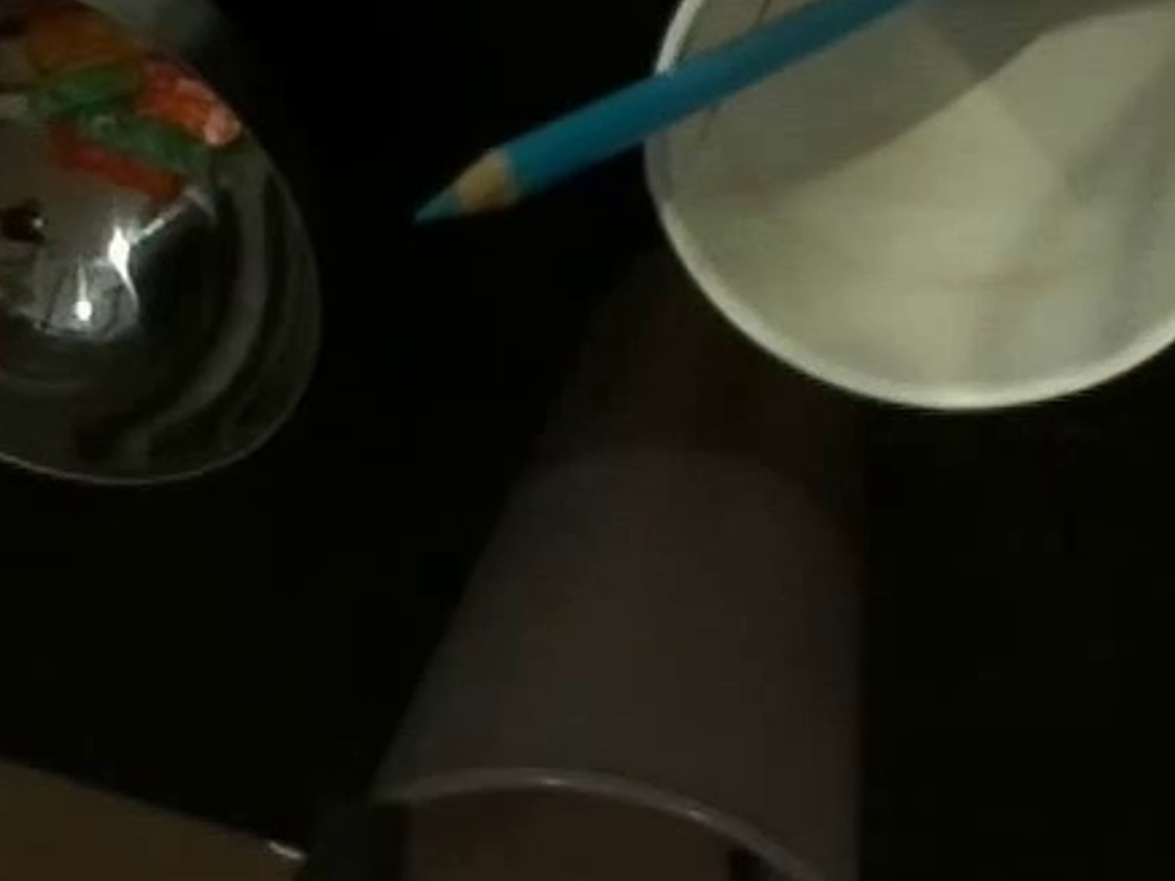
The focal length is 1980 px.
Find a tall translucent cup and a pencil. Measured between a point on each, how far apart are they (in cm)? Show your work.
Tall translucent cup: at (683, 691), depth ≈ 32.2 cm
Pencil: at (750, 60), depth ≈ 27.9 cm
Difference in the image plane ≈ 9.0 cm
Depth difference = 32.2 - 27.9 = 4.3 cm
Distance = √(difference in the image plane² + depth difference²) = √(9.0² + 4.3²) = 10.0 cm
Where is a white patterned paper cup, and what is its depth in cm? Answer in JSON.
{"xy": [1060, 241], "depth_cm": 31.6}
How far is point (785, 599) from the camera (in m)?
0.351
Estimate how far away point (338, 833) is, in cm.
14.9
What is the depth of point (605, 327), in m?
0.424
